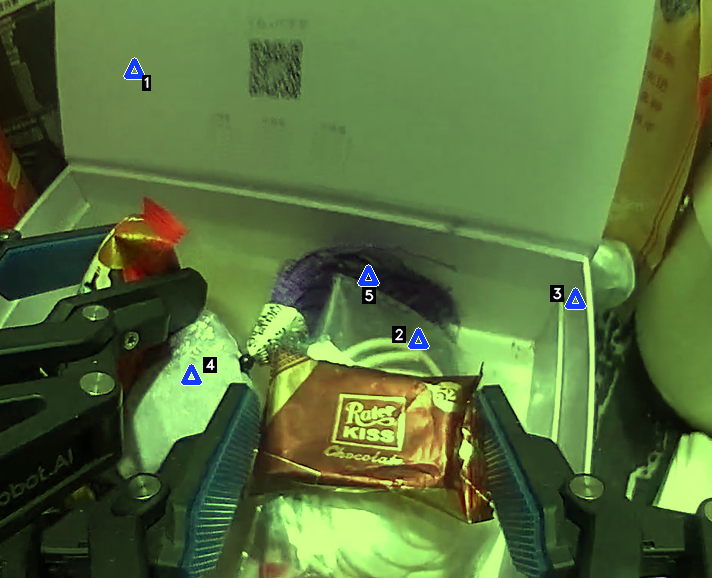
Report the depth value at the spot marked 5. The spot marked 5 has a depth from the camera of 15.8cm.
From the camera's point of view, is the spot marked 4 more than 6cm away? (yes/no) yes
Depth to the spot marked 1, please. The distance between the lens and the spot marked 1 is 15.0cm.
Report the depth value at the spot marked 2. The range from the camera to the spot marked 2 is 15.6cm.
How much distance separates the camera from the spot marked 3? The distance between the lens and the spot marked 3 is 14.1cm.
